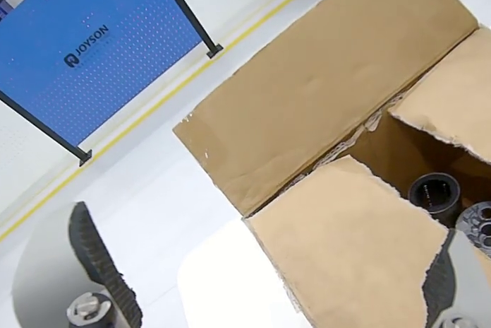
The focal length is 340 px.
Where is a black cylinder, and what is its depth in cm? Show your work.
Pixel: (432, 192)
Edges: (415, 180), (460, 208)
Size in pixels = √((460 − 415)² + (208 − 180)²) = 53 px
Real size ≈ 5.2 cm
Distance = focal length × real size / size in pixels = 340 × 5.2 / 53 = 33.4 cm
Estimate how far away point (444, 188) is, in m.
0.34
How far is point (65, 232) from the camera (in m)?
0.09
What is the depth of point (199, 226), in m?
1.72
